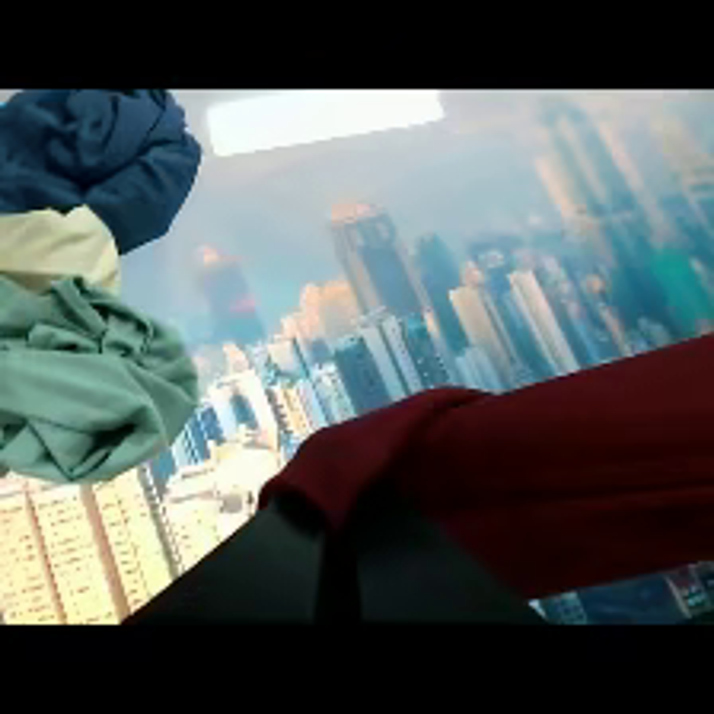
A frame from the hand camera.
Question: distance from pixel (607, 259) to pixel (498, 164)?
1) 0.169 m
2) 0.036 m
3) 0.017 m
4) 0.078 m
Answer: 1

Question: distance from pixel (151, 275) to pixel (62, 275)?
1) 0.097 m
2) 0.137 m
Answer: 1

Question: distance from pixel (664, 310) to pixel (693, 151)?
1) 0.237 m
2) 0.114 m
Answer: 1

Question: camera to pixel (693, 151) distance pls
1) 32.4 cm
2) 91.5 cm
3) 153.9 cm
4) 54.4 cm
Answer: 2

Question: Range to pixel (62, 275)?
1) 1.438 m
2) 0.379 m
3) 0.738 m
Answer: 3

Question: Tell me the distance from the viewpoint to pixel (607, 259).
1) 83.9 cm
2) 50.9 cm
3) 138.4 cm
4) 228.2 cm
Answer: 1

